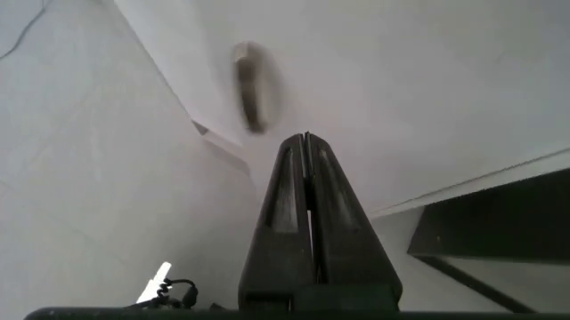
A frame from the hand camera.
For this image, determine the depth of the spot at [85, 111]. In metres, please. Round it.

approximately 1.04 metres

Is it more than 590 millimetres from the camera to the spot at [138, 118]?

yes

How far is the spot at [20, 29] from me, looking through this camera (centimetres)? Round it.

approximately 114 centimetres

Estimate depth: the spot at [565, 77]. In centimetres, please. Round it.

approximately 19 centimetres

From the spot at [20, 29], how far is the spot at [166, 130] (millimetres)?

approximately 729 millimetres

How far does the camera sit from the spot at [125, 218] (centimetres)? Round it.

approximately 95 centimetres

